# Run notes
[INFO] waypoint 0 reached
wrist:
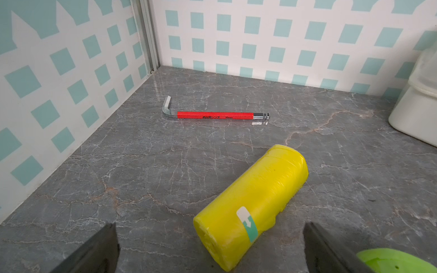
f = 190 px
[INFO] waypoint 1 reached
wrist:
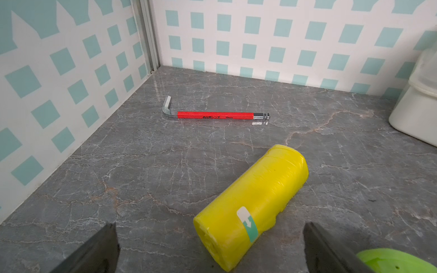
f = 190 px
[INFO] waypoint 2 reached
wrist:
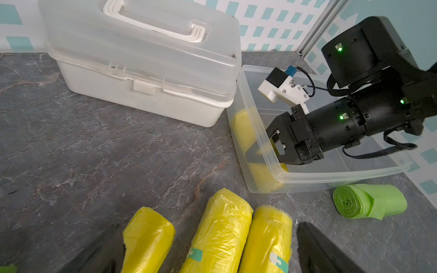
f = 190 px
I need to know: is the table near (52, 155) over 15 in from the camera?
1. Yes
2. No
2
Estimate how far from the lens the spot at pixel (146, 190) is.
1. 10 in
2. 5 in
1
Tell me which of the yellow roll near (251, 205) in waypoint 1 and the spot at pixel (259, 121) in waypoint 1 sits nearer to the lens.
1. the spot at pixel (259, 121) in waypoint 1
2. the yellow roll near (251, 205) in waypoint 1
2
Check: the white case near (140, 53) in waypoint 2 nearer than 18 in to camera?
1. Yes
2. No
1
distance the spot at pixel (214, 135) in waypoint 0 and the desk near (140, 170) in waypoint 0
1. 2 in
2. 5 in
2
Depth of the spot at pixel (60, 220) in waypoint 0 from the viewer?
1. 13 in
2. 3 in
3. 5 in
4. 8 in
4
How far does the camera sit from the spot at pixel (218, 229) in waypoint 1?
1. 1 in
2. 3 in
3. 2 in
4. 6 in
4
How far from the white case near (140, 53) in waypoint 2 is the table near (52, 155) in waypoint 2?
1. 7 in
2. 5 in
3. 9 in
1
